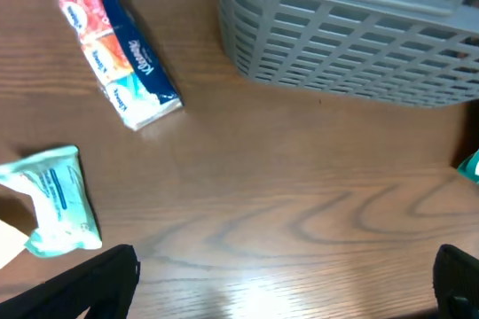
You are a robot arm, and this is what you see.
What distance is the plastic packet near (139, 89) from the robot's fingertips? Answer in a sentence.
The plastic packet near (139, 89) is located 12.3 inches from the end effector's fingertips.
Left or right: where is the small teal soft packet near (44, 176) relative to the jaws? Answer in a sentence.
The side of the gripper that the small teal soft packet near (44, 176) is on is the left.
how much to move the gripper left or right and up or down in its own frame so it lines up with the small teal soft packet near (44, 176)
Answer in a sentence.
Aligning the claw with the small teal soft packet near (44, 176) in the gripper's own frame takes 10.2 inches left and 3.4 inches down.
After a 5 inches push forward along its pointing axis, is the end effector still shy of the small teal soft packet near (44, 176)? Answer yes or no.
yes
